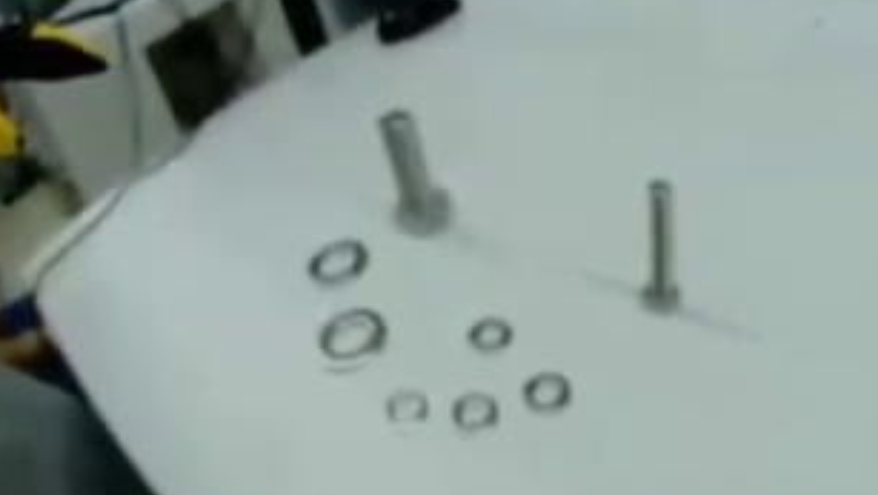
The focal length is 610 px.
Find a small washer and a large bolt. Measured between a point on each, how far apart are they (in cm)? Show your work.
Small washer: pixel (547, 393), depth ≈ 23.9 cm
Large bolt: pixel (427, 207), depth ≈ 33.3 cm
Offset across the image ≈ 10.0 cm
Depth offset = 33.3 - 23.9 = 9.4 cm
Total distance = √(offset across the image² + depth offset²) = √(10.0² + 9.4²) = 13.7 cm
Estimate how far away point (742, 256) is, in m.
0.270
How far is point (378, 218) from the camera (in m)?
0.359
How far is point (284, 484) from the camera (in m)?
0.231
